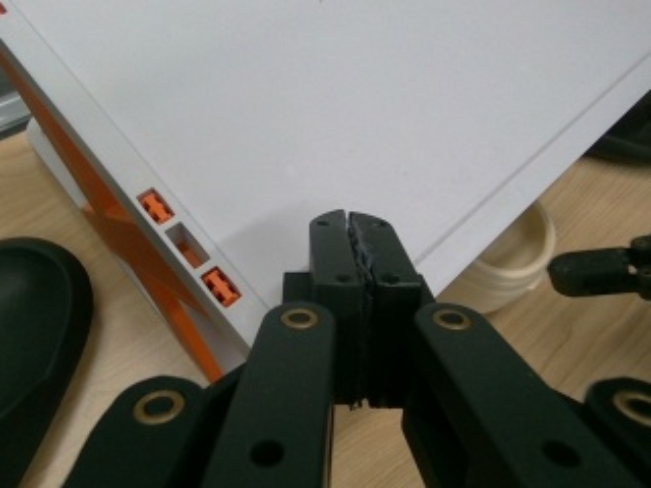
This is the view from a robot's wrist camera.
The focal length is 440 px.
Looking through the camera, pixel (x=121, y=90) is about 4.8 inches away.
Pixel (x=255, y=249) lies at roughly 4.4 inches from the camera.
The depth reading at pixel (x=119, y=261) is 10.5 inches.
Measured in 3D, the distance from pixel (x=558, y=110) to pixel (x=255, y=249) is 4.6 inches.
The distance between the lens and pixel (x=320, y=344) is 2.6 inches.
